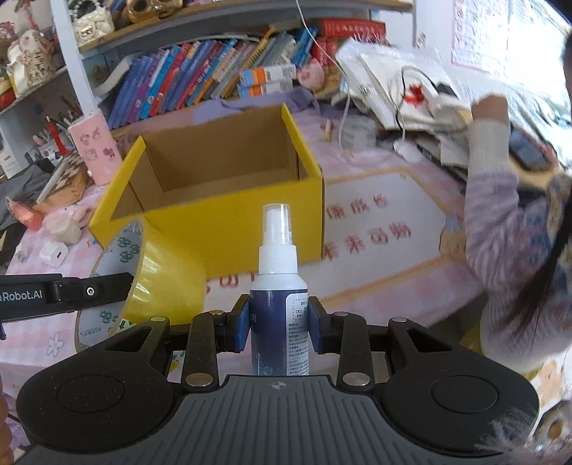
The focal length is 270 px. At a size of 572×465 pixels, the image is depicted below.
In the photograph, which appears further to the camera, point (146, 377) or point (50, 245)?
point (50, 245)

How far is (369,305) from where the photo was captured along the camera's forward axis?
0.870ft

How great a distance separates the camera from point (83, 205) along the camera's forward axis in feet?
1.351

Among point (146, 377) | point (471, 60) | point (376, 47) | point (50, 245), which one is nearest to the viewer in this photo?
point (146, 377)

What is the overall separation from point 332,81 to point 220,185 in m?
0.448

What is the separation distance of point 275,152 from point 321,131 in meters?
0.172

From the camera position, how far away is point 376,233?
0.330 m

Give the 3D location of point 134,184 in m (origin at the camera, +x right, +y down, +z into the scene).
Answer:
(-0.192, -0.073, 0.318)

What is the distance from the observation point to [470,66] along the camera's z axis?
2.725 ft

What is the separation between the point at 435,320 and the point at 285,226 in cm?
23.4

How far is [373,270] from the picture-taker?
29.4cm

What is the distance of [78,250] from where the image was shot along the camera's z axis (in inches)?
14.40

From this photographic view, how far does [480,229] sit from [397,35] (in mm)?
703

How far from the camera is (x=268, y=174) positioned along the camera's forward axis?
0.440 m

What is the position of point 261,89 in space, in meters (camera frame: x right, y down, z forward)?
(-0.040, -0.386, 0.615)

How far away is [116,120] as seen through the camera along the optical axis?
2.037ft

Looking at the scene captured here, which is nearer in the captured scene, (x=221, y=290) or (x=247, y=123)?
(x=221, y=290)

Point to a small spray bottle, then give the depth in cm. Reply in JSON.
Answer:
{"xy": [279, 286], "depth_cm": 11.9}
